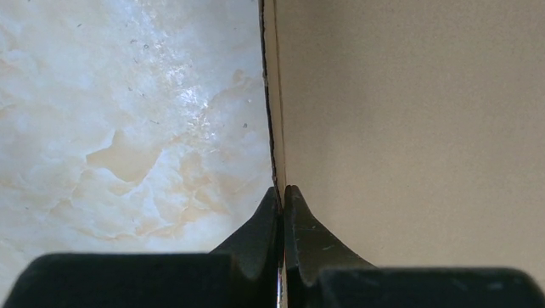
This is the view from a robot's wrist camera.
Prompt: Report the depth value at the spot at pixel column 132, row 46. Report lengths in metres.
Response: 0.162

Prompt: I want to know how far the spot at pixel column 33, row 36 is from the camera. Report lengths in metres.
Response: 0.162

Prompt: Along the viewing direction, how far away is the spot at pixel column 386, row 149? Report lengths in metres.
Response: 0.180

